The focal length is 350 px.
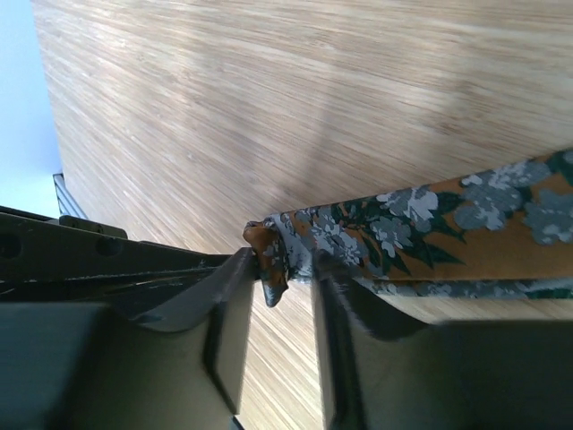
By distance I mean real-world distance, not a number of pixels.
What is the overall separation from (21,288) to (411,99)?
0.14 meters

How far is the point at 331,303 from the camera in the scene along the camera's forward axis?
8.8 cm

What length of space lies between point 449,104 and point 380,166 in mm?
32

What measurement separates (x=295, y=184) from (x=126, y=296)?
86 mm

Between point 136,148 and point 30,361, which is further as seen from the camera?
point 136,148

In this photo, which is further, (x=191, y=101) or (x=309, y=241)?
(x=191, y=101)

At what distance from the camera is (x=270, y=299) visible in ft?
0.52

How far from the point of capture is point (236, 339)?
8.8cm

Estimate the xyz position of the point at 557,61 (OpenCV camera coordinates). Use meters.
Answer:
(0.066, -0.038, 0.085)

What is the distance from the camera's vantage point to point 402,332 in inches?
2.65

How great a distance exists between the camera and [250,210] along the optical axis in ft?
0.65

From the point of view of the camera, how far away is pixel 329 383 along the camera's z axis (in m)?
0.08

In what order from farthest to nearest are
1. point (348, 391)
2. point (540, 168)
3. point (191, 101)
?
point (191, 101), point (540, 168), point (348, 391)

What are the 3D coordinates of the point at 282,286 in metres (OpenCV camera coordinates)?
(-0.002, 0.033, 0.160)

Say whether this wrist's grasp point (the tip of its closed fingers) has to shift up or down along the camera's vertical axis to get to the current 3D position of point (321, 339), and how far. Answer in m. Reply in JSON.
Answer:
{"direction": "down", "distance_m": 0.018}

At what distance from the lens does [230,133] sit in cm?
19.5

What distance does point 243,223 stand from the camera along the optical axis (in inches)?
8.20

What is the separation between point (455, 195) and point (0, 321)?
103mm

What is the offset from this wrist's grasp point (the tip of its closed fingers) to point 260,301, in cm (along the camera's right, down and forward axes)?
(-1.4, 3.5, 6.6)

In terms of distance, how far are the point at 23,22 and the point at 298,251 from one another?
574 mm

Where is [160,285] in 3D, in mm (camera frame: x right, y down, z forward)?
(-51, 29, 141)

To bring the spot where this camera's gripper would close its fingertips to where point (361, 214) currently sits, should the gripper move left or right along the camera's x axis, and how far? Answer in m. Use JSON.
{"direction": "right", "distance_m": 0.029}

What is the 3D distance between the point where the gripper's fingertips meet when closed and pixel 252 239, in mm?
18

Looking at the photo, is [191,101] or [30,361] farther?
[191,101]

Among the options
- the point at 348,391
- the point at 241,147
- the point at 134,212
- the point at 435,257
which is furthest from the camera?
the point at 134,212

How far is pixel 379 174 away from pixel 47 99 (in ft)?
2.00

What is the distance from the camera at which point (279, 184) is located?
174 mm
